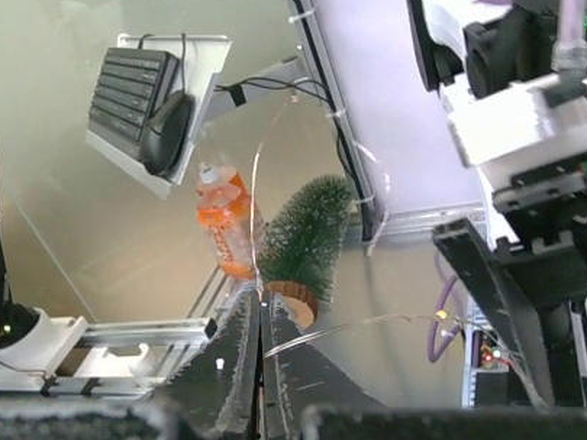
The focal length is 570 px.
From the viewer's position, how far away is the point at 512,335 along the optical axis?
31.1 centimetres

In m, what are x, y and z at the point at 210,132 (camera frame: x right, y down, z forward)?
(-0.148, -0.156, 1.011)

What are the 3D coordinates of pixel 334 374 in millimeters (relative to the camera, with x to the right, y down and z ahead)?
(6, 24, 90)

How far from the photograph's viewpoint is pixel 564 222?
12.41 inches

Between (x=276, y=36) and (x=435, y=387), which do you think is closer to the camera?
(x=435, y=387)

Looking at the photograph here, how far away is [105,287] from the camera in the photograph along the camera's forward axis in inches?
65.23

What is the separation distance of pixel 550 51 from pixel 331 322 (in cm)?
57.2

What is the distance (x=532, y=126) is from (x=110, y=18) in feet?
3.393

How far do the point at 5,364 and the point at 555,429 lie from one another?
1033 millimetres

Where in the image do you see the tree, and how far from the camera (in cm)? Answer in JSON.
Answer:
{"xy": [306, 240], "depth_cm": 84.7}

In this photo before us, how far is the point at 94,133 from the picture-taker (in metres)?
0.925

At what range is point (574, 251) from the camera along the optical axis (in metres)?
0.315

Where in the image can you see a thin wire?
(373,320)

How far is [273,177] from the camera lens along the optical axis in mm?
1028

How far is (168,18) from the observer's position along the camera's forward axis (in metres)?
1.039

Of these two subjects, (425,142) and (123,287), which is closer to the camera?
(425,142)

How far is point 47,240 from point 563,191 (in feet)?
5.132

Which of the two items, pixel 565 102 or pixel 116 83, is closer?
pixel 565 102

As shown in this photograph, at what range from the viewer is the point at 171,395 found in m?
0.080
